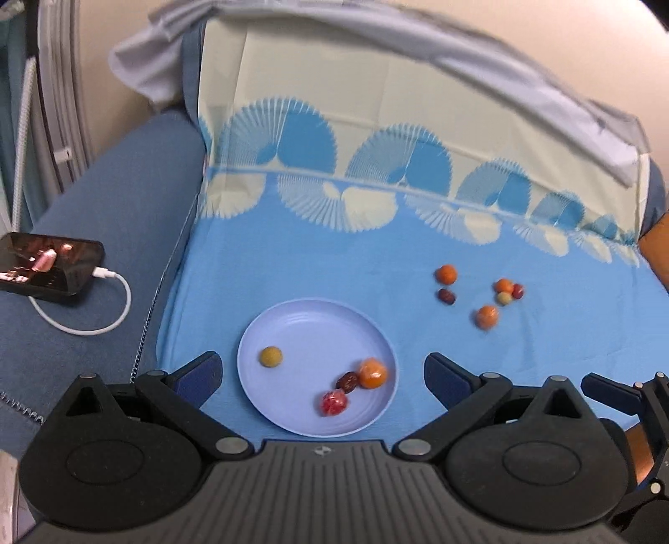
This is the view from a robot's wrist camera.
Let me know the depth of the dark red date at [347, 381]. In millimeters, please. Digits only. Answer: 358
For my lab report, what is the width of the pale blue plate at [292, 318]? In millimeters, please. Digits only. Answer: 198
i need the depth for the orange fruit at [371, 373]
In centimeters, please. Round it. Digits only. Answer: 36
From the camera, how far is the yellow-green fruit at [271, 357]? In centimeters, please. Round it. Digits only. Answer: 37
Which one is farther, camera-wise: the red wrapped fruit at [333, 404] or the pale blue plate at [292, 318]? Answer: pale blue plate
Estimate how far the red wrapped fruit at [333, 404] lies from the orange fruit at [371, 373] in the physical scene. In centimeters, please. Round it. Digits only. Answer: 6
